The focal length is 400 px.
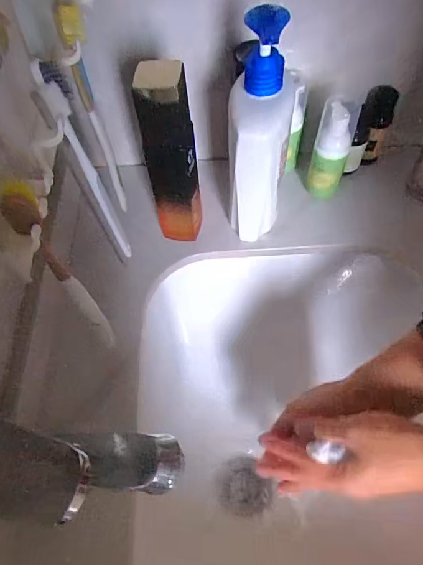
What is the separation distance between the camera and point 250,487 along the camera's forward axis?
438 mm

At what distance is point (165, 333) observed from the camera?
1.503 feet

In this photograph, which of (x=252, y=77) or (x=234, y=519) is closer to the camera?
(x=252, y=77)

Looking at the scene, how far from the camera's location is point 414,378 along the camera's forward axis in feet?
1.046

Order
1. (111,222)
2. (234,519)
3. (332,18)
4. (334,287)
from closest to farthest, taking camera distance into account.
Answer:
(111,222) → (332,18) → (234,519) → (334,287)

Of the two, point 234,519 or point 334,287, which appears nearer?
point 234,519

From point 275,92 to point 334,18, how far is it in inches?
4.48

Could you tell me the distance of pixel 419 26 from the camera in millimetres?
418

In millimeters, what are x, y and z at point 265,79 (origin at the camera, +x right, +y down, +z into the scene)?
(41, -154, 315)

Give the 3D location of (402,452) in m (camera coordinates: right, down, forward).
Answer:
(0.130, 0.116, 0.278)

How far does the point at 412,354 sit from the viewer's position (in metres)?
0.327

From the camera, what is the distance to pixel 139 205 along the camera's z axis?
0.545 meters

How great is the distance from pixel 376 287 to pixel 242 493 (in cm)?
26.7

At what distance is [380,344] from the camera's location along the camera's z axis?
1.550 ft

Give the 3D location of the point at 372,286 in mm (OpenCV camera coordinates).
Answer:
(174, 5, 448)

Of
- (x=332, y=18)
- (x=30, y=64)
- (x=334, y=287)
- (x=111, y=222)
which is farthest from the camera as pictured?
(x=334, y=287)

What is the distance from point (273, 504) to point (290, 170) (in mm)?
370

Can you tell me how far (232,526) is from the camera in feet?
1.306

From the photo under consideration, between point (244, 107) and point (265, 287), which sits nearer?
point (244, 107)

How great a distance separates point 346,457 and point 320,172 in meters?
0.272

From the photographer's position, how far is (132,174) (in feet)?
1.683

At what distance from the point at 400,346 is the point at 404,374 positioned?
0.080 ft

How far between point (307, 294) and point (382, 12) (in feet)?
0.901
